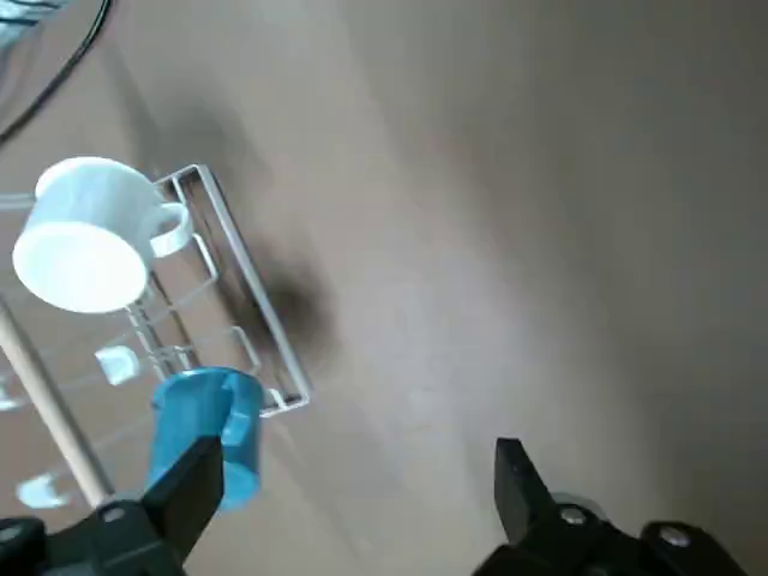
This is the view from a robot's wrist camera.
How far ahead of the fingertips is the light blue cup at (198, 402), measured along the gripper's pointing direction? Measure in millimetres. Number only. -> 127
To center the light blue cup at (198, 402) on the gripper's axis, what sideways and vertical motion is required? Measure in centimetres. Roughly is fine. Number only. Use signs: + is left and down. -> (+11, +3)
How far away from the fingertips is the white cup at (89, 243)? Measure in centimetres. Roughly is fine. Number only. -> 20
